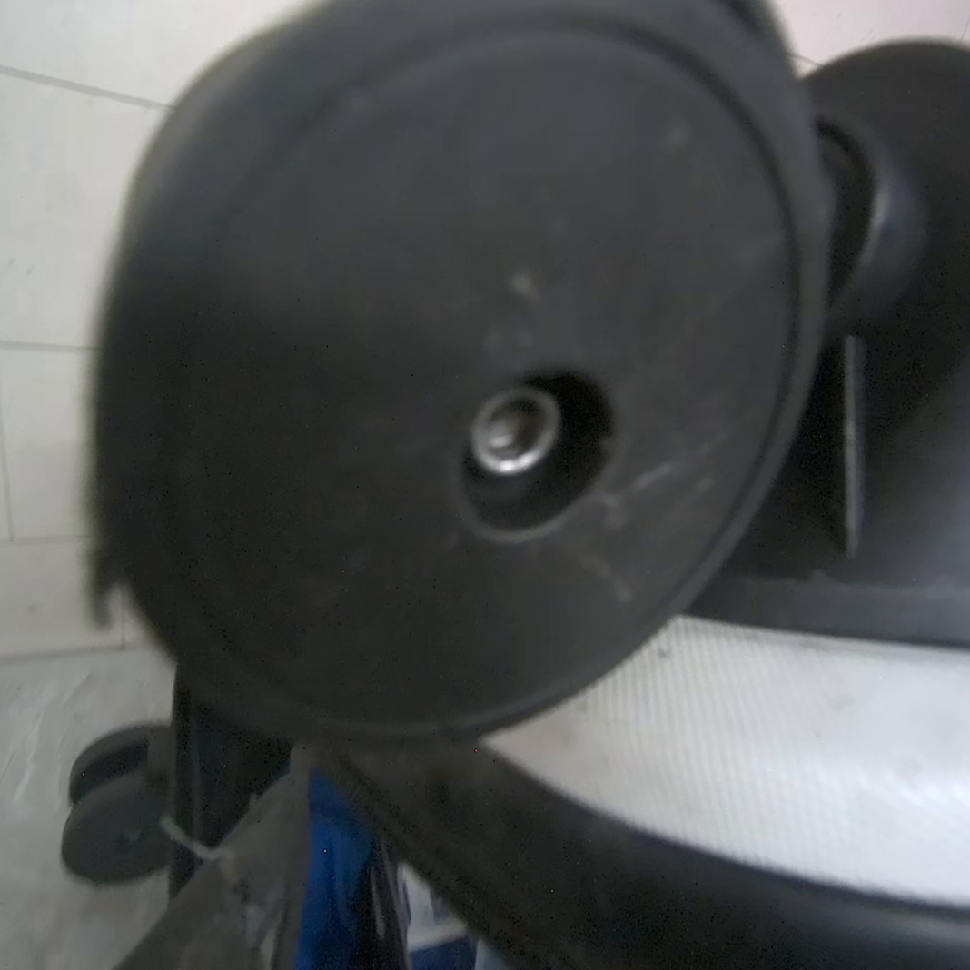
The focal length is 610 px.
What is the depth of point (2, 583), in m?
0.387
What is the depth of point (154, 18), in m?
0.320
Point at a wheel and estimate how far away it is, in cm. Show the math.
Position in the image: (114, 839)
Endpoints: (109, 779), (118, 882)
Size in the image = √((118 - 109)² + (882 - 779)²) = 103 px
Real size ≈ 4.7 cm
Distance from the camera = focal length · real size / size in the image = 610 · 4.7 / 103 = 27.8 cm
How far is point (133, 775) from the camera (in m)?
0.283
